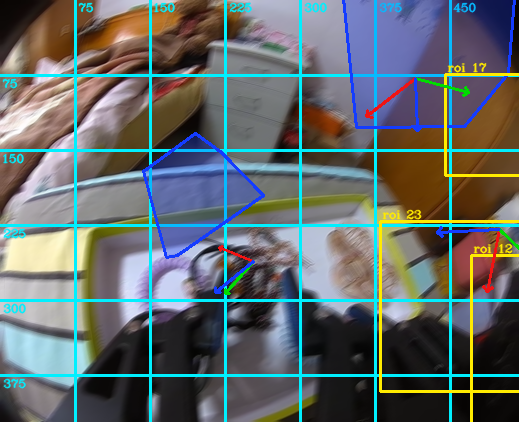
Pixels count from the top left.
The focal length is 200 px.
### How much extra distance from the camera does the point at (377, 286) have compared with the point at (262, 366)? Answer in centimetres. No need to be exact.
2cm

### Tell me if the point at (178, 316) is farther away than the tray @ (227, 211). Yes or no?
no

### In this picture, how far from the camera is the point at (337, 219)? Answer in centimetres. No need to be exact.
22cm

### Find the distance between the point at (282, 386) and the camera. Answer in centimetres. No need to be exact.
11cm

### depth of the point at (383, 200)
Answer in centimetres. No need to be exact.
28cm

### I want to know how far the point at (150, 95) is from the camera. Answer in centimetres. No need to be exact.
49cm

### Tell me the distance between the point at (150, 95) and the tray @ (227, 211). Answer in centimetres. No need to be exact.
63cm

